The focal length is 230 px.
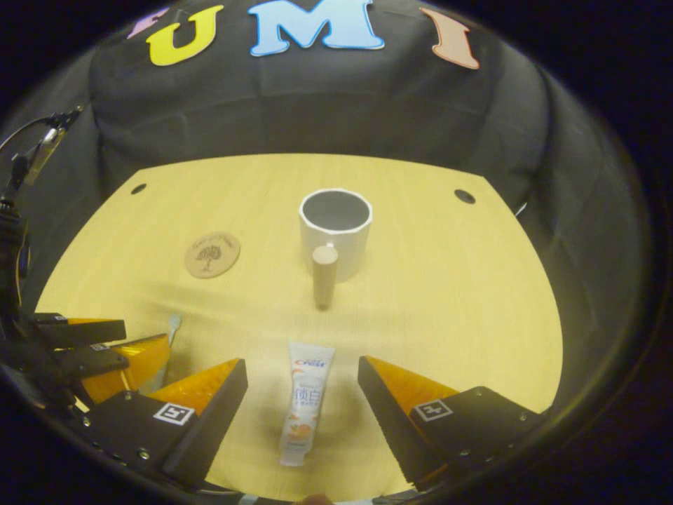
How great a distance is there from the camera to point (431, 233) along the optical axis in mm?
360

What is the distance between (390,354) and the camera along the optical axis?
0.226 metres

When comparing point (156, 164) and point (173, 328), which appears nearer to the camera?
point (173, 328)

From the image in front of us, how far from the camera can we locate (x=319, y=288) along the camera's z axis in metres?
0.219

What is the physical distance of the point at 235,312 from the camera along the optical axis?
0.245 meters

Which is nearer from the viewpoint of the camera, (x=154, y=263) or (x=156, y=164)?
(x=154, y=263)

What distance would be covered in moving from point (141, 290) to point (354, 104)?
64.9cm

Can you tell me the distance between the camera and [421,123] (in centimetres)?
49.0

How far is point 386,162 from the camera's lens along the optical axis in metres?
0.528

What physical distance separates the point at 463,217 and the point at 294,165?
1.275 feet

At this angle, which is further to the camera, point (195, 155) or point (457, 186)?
point (195, 155)

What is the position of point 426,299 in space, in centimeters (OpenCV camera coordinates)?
(12.0, 6.8, 27.5)

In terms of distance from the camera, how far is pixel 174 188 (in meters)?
0.418

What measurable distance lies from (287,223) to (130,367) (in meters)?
0.310

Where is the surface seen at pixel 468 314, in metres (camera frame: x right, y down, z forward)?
(0.185, 0.092, 0.261)

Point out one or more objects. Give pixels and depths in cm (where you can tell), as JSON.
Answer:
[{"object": "toothpaste", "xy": [305, 401], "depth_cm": 16.7}, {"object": "cup", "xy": [336, 230]}]

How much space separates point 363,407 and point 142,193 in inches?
26.93

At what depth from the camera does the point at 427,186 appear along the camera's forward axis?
46.1cm
